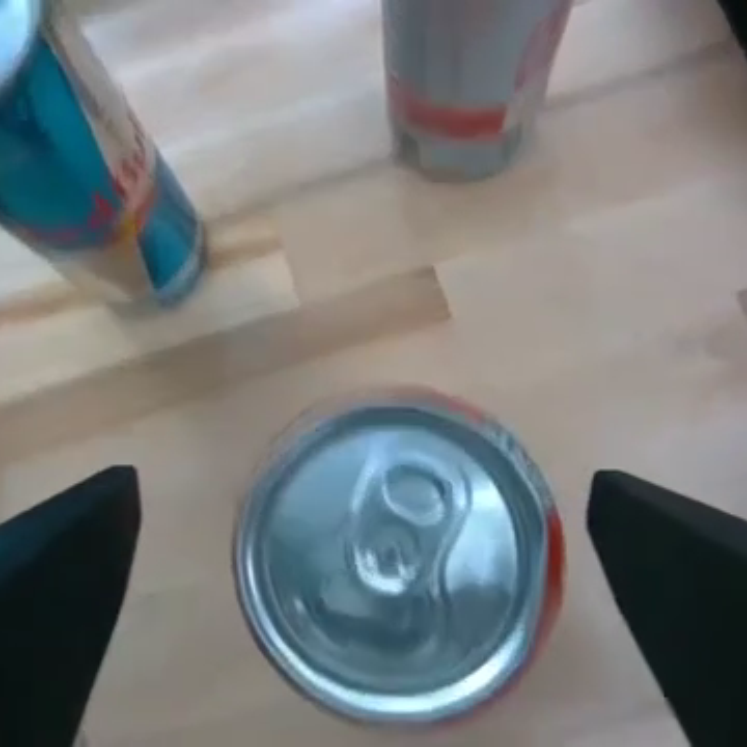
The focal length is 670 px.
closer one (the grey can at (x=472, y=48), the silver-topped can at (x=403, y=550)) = silver-topped can
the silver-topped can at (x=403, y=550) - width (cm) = 5.7
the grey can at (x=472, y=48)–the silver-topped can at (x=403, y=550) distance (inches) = 5.5
